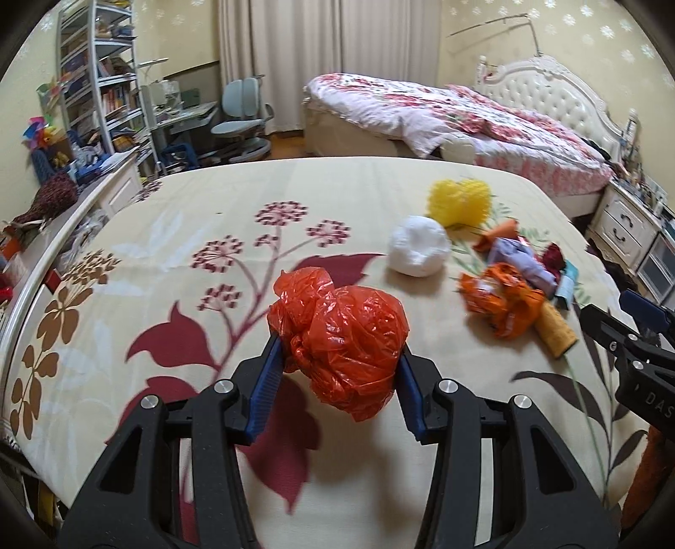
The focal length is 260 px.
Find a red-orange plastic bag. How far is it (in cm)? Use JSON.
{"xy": [343, 336], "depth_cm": 9.5}
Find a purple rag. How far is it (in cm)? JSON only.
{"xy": [511, 252], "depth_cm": 18.6}
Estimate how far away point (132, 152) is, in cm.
82.5
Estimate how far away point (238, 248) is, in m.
0.23
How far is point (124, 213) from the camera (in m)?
0.31
